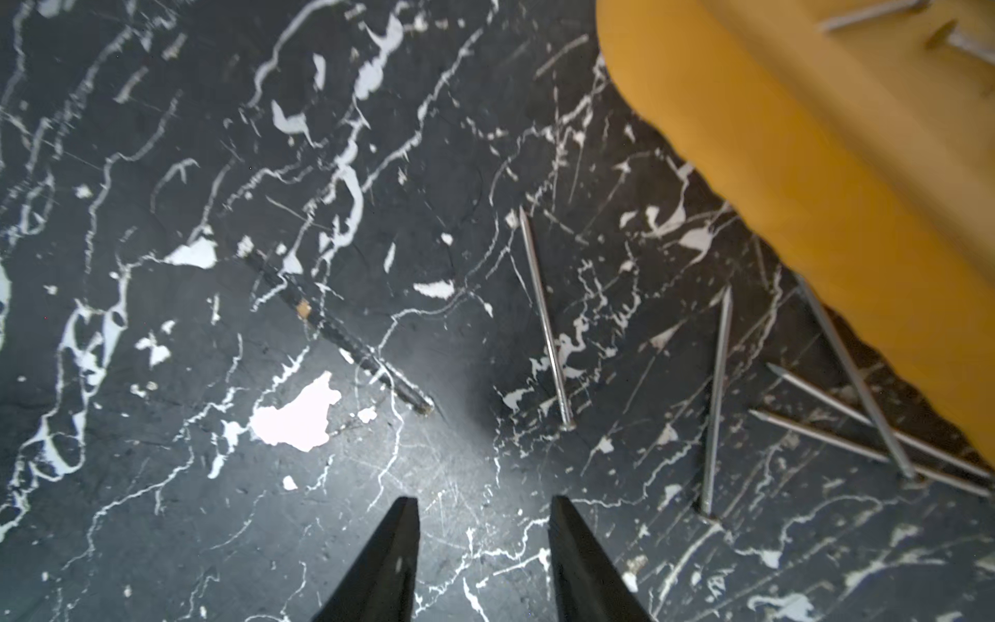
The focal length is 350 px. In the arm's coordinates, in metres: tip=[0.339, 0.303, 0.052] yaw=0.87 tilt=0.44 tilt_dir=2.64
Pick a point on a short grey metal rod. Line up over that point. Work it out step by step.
Short grey metal rod: pixel (523, 216)
Going straight down, the gripper lands at: (494, 454)
Offset right in the image ~ 0.010 m
Offset up in the image ~ 0.083 m
Image right, in the arm's axes = (cos(yaw), sin(yaw)) = (cos(0.87), sin(0.87)) = (0.645, 0.764)
Image up, in the arm's axes = (-sin(yaw), cos(yaw)) = (-0.764, 0.645)
Move = offset right * image right + offset up * image up = 0.010 * (0.645, 0.764) + 0.083 * (-0.764, 0.645) = (-0.057, 0.061) m
Goal = tip + move = (0.339, 0.303) + (-0.057, 0.061) = (0.282, 0.364) m
Distance to move = sqrt((-0.057)**2 + 0.061**2) = 0.083 m
Lined up already (within 0.02 m)? 0.083 >= 0.02, so no
